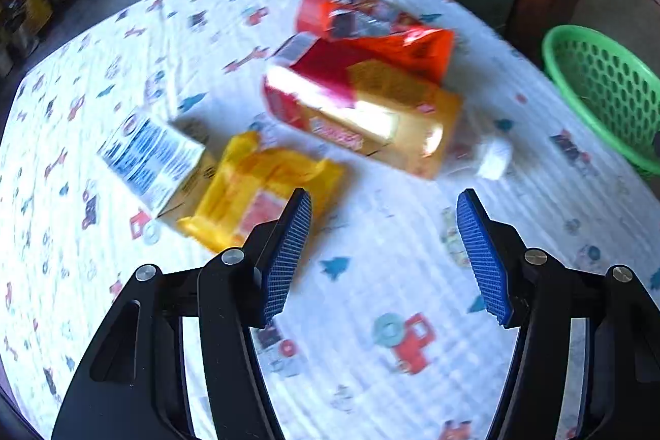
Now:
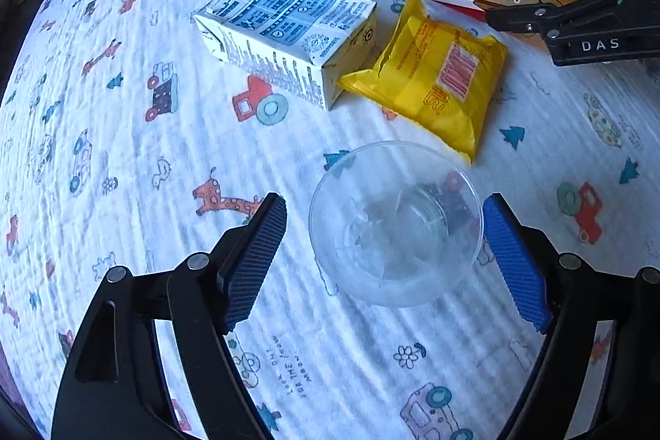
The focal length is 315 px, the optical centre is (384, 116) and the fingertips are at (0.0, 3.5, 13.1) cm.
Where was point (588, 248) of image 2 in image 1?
[407, 379]
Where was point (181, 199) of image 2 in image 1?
[103, 292]
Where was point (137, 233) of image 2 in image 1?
[82, 310]
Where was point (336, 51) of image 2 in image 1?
[168, 201]
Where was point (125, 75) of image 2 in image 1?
[70, 185]
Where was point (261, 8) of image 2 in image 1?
[133, 152]
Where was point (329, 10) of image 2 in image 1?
[172, 158]
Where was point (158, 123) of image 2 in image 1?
[89, 231]
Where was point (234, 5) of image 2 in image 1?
[118, 147]
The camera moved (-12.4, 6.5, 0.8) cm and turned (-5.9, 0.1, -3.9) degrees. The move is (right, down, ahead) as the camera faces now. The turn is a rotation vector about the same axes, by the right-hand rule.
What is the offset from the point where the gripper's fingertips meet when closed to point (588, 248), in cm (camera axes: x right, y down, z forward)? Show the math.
Match in image 1: (407, 379)
Lens distortion: too large to triangulate
Depth by eye ≈ 15.3 cm
Right of the camera ≈ 12.7 cm
Down from the camera ≈ 8.3 cm
Offset = (right, down, depth) - fingertips = (12.7, 8.3, 15.3) - (0.0, 3.5, 13.1) = (12.7, 4.8, 2.2) cm
Would the fingertips close on that exact spot? no
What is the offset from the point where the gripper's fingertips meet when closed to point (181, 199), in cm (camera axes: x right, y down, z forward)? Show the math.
Match in image 1: (103, 292)
Lens distortion: too large to triangulate
Depth by eye ≈ 15.1 cm
Right of the camera ≈ -11.9 cm
Down from the camera ≈ 4.9 cm
Offset = (right, down, depth) - fingertips = (-11.9, 4.9, 15.1) - (0.0, 3.5, 13.1) = (-11.9, 1.4, 2.0) cm
Would the fingertips close on that exact spot? no
